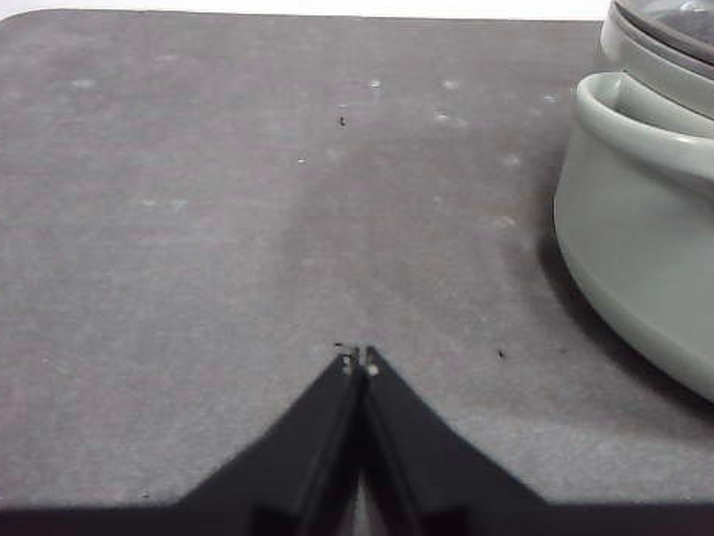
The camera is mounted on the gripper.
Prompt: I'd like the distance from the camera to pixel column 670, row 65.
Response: about 0.246 metres

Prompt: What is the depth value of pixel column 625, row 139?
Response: about 0.228 metres

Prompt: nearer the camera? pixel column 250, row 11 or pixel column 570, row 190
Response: pixel column 570, row 190

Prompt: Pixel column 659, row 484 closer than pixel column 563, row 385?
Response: yes

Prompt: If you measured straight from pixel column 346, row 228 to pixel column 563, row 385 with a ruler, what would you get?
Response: about 0.151 metres

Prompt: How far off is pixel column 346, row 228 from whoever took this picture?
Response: about 0.391 metres

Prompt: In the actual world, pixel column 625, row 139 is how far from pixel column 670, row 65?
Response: about 0.042 metres

